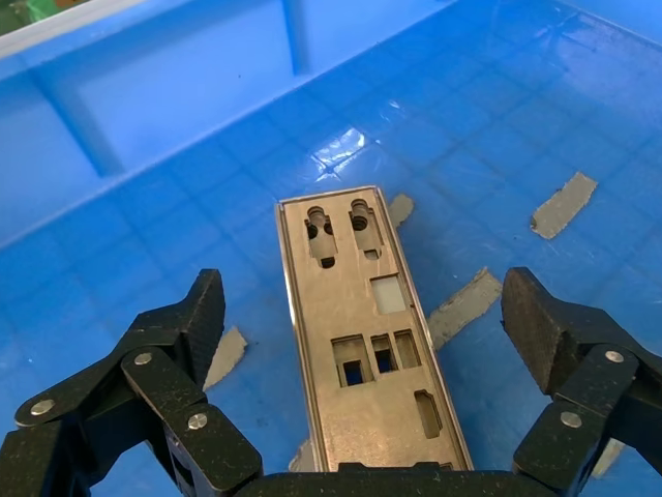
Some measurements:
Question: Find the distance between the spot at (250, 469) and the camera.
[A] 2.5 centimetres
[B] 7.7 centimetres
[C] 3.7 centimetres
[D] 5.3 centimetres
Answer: B

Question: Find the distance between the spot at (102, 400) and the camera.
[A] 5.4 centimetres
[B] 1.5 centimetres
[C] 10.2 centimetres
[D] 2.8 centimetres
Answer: C

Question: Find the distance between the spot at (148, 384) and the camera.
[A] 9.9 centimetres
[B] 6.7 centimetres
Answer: A

